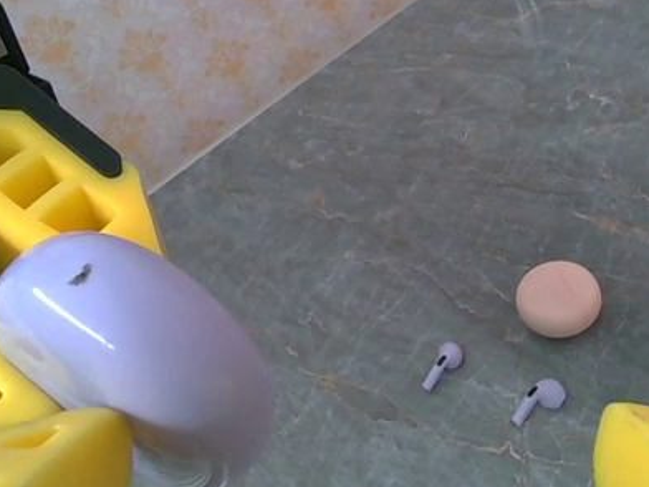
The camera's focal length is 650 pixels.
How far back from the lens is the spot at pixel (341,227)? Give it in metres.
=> Roughly 0.522 m.
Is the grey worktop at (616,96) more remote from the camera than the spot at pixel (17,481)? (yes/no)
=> Yes.
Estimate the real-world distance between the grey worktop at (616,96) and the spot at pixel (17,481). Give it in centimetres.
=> Roughly 50.8 cm.
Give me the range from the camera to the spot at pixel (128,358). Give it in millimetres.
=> Roughly 91 mm.
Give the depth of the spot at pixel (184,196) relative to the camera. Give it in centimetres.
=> Roughly 64.6 cm.
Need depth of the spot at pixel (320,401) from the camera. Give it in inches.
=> Roughly 16.8 in.
